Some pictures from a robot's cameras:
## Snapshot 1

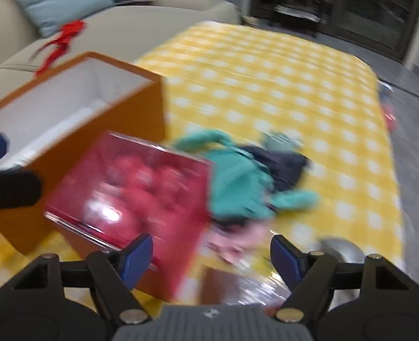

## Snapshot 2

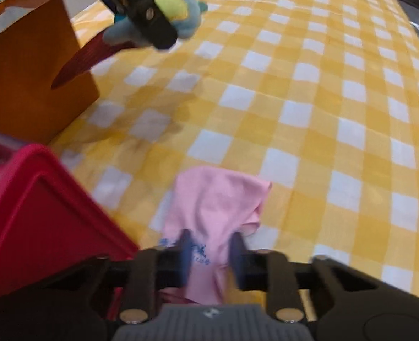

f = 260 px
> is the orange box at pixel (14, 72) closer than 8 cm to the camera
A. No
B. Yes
A
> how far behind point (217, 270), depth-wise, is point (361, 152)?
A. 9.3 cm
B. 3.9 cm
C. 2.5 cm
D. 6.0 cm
D
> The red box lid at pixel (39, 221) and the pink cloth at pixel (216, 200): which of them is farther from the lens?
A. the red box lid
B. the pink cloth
B
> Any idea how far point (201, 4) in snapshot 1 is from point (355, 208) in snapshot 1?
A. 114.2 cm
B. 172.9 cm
A
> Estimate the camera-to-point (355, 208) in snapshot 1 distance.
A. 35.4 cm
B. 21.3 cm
A
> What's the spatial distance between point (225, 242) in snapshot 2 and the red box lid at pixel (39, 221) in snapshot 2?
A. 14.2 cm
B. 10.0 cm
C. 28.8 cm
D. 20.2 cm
B
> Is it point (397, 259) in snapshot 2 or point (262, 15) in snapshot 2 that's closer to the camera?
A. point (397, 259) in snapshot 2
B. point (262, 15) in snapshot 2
A
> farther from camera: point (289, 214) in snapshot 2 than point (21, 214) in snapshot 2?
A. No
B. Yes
B
